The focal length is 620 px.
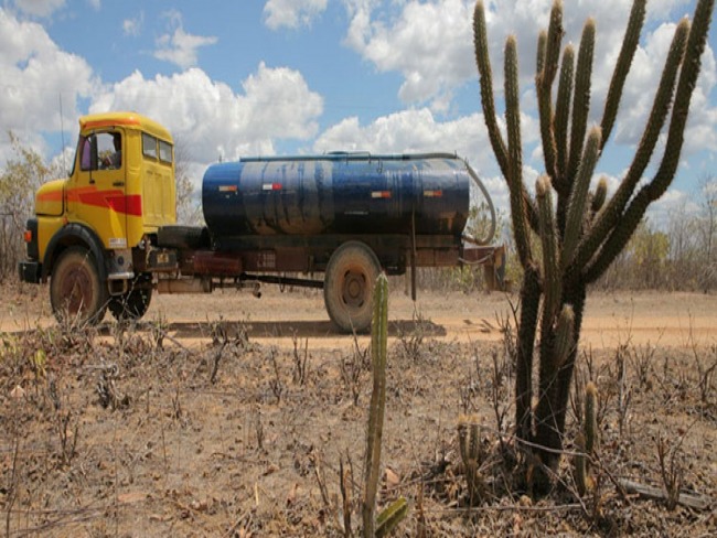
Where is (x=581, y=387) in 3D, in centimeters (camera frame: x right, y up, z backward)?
(157, -83, -436)

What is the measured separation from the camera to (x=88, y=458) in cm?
379

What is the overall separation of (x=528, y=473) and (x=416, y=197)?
244 inches

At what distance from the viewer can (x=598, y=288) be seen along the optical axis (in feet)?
52.7

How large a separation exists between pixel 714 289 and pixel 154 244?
558 inches

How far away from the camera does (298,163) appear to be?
9.38 meters

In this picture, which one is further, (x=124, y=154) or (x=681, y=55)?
(x=124, y=154)

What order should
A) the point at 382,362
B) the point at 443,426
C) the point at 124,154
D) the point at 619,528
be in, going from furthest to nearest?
the point at 124,154 → the point at 443,426 → the point at 619,528 → the point at 382,362

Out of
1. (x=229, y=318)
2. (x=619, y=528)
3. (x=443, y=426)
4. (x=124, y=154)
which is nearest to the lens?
(x=619, y=528)

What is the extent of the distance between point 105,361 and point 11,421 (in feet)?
3.42

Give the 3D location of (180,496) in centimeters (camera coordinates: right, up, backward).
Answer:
(-96, -123, -336)

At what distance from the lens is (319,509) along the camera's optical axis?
3158 mm

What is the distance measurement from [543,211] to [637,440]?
1.66 metres

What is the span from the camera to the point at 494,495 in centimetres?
326

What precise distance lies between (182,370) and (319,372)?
3.82 ft

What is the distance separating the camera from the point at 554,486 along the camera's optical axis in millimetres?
3355

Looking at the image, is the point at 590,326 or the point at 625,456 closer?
the point at 625,456

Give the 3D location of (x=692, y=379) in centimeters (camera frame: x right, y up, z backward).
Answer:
(262, -87, -488)

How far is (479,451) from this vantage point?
338 centimetres

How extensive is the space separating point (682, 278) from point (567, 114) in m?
15.1

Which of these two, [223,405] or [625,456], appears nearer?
[625,456]

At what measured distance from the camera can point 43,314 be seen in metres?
11.4

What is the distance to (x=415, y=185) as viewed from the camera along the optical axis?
29.8ft
